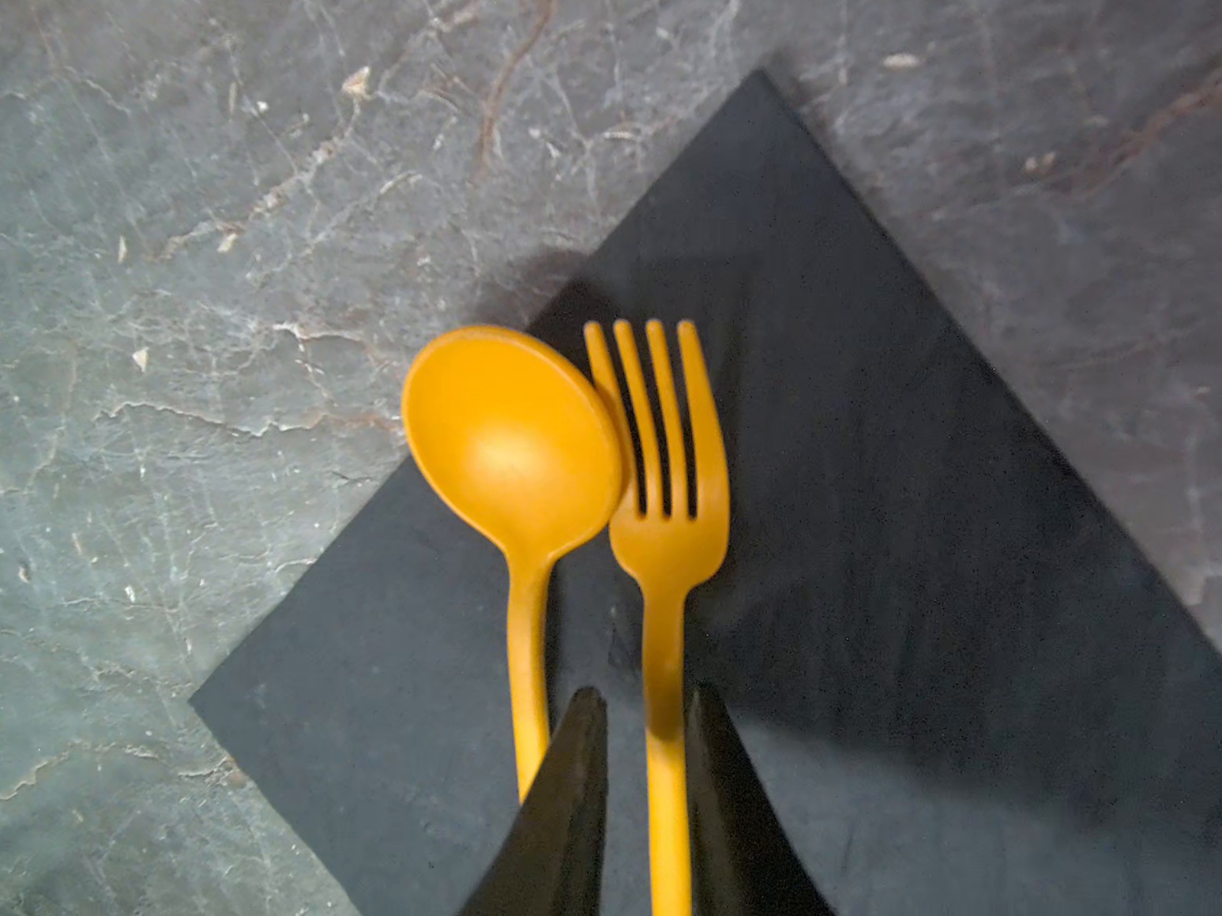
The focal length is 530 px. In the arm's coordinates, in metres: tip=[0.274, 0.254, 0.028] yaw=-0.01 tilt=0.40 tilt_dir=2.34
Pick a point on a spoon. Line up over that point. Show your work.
Spoon: at (506, 417)
Going straight down, the gripper lands at: (652, 698)
Offset right in the image ≈ -0.025 m
Offset up in the image ≈ 0.051 m
Image right, in the arm's axes = (cos(yaw), sin(yaw)) = (cos(-0.01), sin(-0.01)) = (1.000, -0.010)
Image up, in the arm's axes = (-sin(yaw), cos(yaw)) = (0.010, 1.000)
Move = offset right × image right + offset up × image up = -0.025 × (1.000, -0.010) + 0.051 × (0.010, 1.000) = (-0.024, 0.051) m
New position = tip + move = (0.274, 0.254) + (-0.024, 0.051) = (0.250, 0.305) m
Distance to move = √((-0.024)² + 0.051²) = 0.056 m
Already lined up (within 0.02 m)? 0.056 ≥ 0.02, so no
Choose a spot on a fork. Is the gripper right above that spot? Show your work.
Fork: at (670, 546)
Going straight down, the gripper lands at: (652, 698)
Offset right in the image ≈ 0.003 m
Offset up in the image ≈ 0.028 m
Image right, in the arm's axes = (cos(yaw), sin(yaw)) = (cos(-0.01), sin(-0.01)) = (1.000, -0.010)
Image up, in the arm's axes = (-sin(yaw), cos(yaw)) = (0.010, 1.000)
Move = offset right × image right + offset up × image up = 0.003 × (1.000, -0.010) + 0.028 × (0.010, 1.000) = (0.003, 0.028) m
New position = tip + move = (0.274, 0.254) + (0.003, 0.028) = (0.277, 0.282) m
Distance to move = √(0.003² + 0.028²) = 0.028 m
Lined up (within 0.02 m)? 0.028 ≥ 0.02, so no
